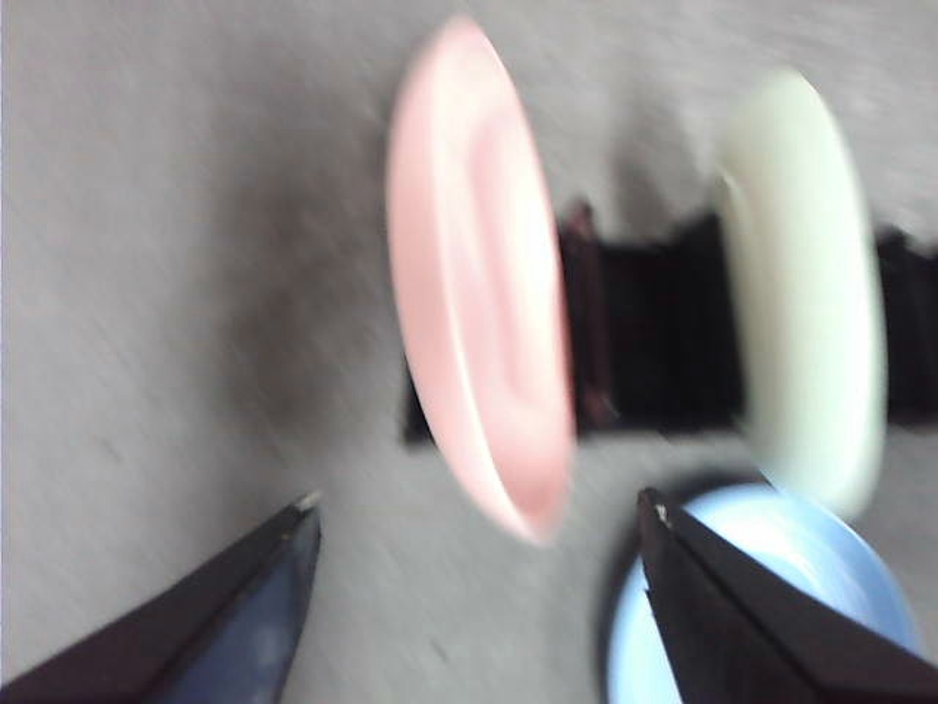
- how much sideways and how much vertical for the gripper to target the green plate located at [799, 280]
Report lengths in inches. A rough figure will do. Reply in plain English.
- Roughly 5 inches right and 0 inches up.
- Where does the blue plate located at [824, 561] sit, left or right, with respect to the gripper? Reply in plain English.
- Right, I think.
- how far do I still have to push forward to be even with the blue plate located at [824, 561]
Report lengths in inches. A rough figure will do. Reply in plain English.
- The blue plate located at [824, 561]: 9 inches.
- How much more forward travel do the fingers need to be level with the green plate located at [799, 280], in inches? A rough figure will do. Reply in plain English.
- It's 5 inches.
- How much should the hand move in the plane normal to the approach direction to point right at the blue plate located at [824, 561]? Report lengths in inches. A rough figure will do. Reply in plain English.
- Move 8 inches right and 7 inches down.
